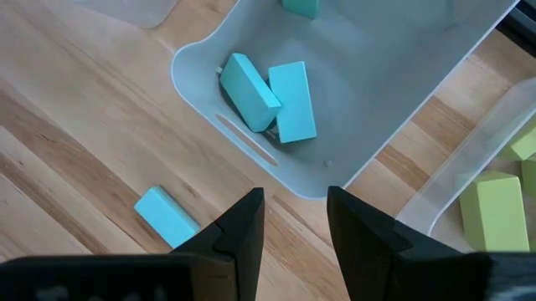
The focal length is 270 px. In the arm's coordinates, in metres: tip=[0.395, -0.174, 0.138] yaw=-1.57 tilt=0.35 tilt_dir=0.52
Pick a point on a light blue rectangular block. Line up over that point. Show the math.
Light blue rectangular block: at (289, 84)
Going straight down, the gripper lands at: (311, 163)
Offset right in the picture ≈ -0.017 m
Offset up in the picture ≈ 0.066 m
Picture right, in the arm's axes = (cos(yaw), sin(yaw)) = (cos(-1.57), sin(-1.57)) = (0.001, -1.000)
Picture up, in the arm's axes = (-sin(yaw), cos(yaw)) = (1.000, 0.001)
Move = offset right × picture right + offset up × picture up = -0.017 × (0.001, -1.000) + 0.066 × (1.000, 0.001) = (0.066, 0.017) m
Target = tip + move = (0.395, -0.174) + (0.066, 0.017) = (0.461, -0.157) m
Distance to move = √(0.066² + 0.017²) = 0.068 m
Already lined up (within 0.02 m)? 0.068 ≥ 0.02, so no
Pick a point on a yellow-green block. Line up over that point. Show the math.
Yellow-green block: at (490, 199)
Going straight down, the gripper lands at: (311, 163)
Offset right in the picture ≈ 0.134 m
Offset up in the picture ≈ -0.022 m
Picture right, in the arm's axes = (cos(yaw), sin(yaw)) = (cos(-1.57), sin(-1.57)) = (0.001, -1.000)
Picture up, in the arm's axes = (-sin(yaw), cos(yaw)) = (1.000, 0.001)
Move = offset right × picture right + offset up × picture up = 0.134 × (0.001, -1.000) + (-0.022) × (1.000, 0.001) = (-0.022, -0.134) m
Target = tip + move = (0.395, -0.174) + (-0.022, -0.134) = (0.373, -0.308) m
Distance to move = √((-0.022)² + (-0.134)²) = 0.136 m
Already lined up (within 0.02 m)? 0.136 ≥ 0.02, so no
